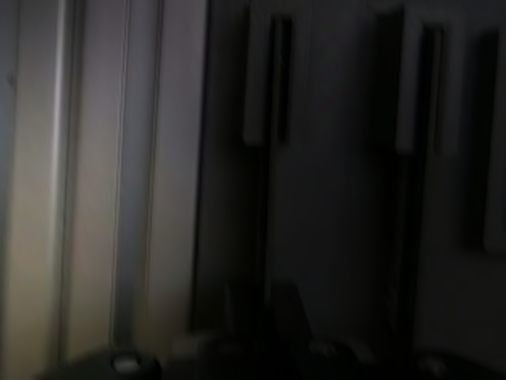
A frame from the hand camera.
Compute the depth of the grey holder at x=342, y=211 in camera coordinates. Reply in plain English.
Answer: 17.7cm, roughly.
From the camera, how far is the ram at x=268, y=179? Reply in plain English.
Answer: 15.6cm from the camera.
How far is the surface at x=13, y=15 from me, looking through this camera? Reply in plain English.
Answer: Depth: 17.2cm.
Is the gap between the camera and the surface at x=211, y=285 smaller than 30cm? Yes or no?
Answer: Yes.
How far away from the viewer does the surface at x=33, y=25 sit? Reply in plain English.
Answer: About 17.1cm from the camera.
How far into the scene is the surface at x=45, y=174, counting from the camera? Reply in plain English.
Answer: About 17.8cm.
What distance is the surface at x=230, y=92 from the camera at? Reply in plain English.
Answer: The depth is 17.4cm.
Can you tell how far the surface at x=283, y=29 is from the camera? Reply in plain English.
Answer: Estimated at 14.9cm.
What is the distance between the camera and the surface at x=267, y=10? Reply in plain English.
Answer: Around 14.6cm.
